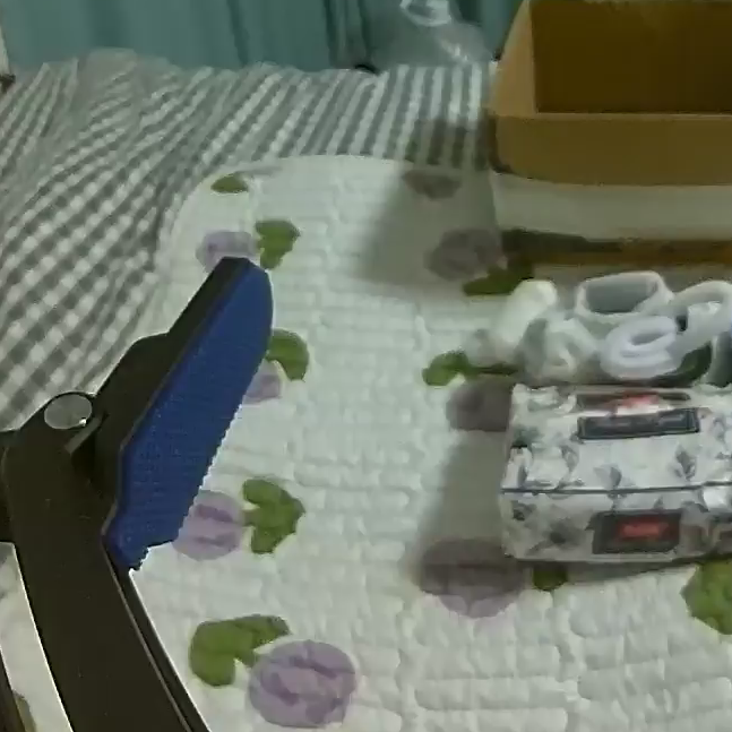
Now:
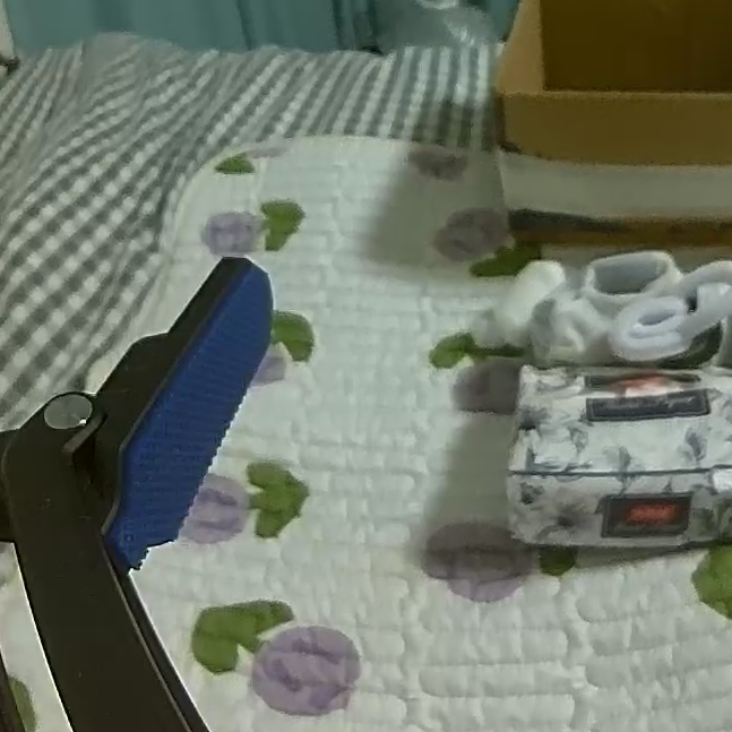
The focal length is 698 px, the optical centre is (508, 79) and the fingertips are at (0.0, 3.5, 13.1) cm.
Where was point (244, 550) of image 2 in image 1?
[241, 565]
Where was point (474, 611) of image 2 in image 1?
[469, 626]
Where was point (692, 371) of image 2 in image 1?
[683, 390]
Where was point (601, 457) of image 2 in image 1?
[592, 474]
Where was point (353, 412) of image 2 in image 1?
[349, 430]
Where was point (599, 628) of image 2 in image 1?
[591, 643]
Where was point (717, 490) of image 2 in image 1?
[707, 507]
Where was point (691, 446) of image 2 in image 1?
[681, 463]
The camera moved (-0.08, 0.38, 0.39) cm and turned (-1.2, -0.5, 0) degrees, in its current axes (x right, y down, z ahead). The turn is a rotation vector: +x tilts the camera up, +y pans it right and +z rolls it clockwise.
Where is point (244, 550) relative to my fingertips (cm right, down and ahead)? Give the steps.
In image 1: (241, 565)
Lens distortion: too large to triangulate
Depth by eye ~ 23.7 cm
Right of the camera ~ -11.5 cm
Down from the camera ~ 20.5 cm
Offset = (right, down, depth) - fingertips = (-11.5, 20.5, 23.7) - (0.0, 3.5, 13.1) = (-11.5, 17.0, 10.6) cm
Between the fingers? no
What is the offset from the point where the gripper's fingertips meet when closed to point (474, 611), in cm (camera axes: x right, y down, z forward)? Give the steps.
In image 1: (469, 626)
Lens distortion: too large to triangulate
Depth by eye ~ 22.0 cm
Right of the camera ~ -1.3 cm
Down from the camera ~ 21.3 cm
Offset = (right, down, depth) - fingertips = (-1.3, 21.3, 22.0) - (0.0, 3.5, 13.1) = (-1.3, 17.8, 8.9) cm
Between the fingers? no
